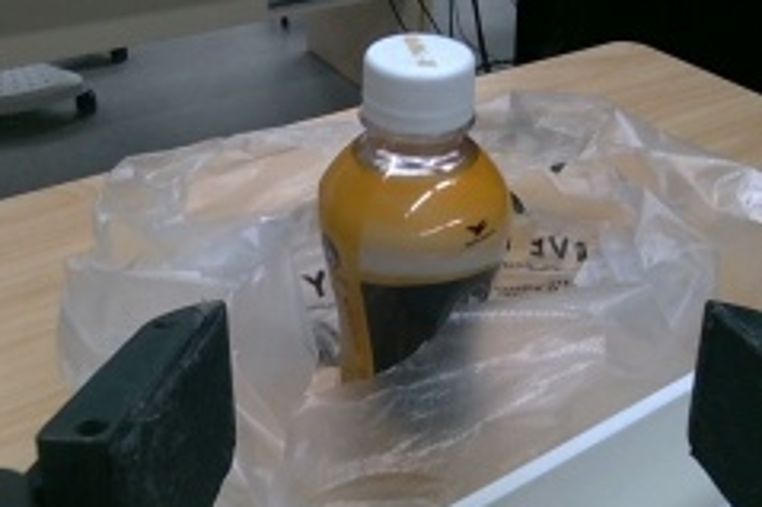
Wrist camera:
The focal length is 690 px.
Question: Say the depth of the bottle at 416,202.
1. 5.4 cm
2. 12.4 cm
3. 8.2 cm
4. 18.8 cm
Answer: 4. 18.8 cm

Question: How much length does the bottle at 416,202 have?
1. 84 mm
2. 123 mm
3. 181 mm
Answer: 1. 84 mm

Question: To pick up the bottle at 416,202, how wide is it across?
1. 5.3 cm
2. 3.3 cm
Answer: 1. 5.3 cm

